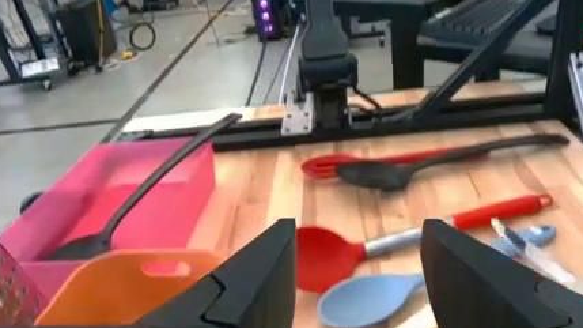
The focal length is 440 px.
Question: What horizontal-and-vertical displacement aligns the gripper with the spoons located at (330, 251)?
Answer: 0.0 inches to the left, 7.5 inches down

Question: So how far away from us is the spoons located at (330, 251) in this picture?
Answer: around 18.1 inches

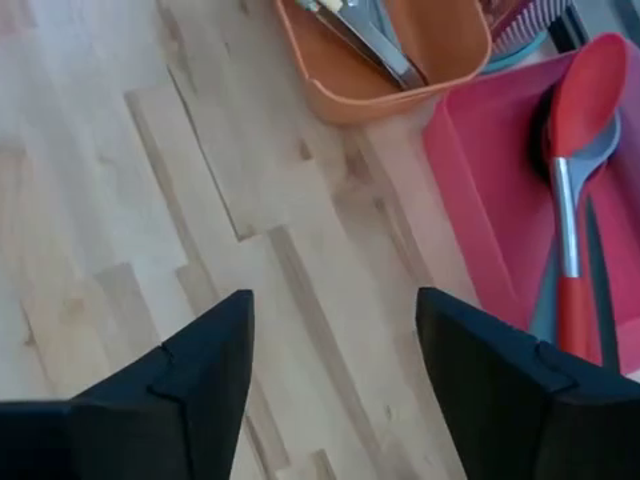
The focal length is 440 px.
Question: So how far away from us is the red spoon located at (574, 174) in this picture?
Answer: around 14.0 inches

